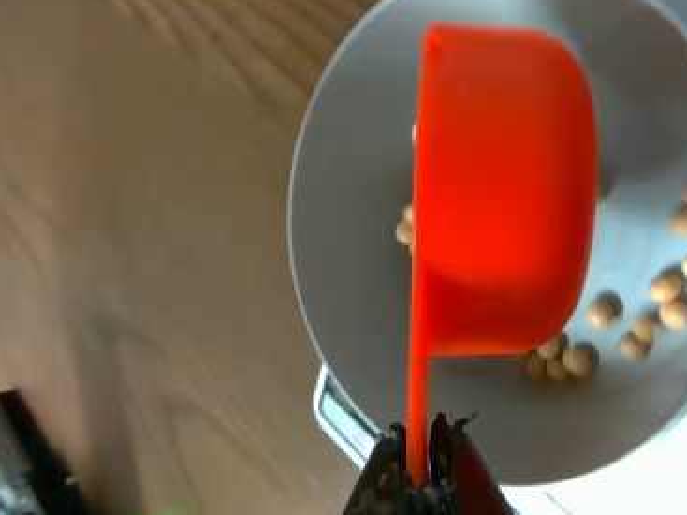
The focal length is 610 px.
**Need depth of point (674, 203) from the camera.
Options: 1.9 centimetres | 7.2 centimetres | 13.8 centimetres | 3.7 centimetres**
13.8 centimetres

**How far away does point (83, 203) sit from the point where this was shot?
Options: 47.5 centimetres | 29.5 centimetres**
47.5 centimetres

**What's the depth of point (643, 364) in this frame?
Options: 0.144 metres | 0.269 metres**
0.144 metres

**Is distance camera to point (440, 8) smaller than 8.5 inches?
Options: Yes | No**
Yes

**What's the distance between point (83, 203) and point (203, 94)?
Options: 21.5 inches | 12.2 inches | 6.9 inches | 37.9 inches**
6.9 inches

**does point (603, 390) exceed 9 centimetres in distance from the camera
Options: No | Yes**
Yes

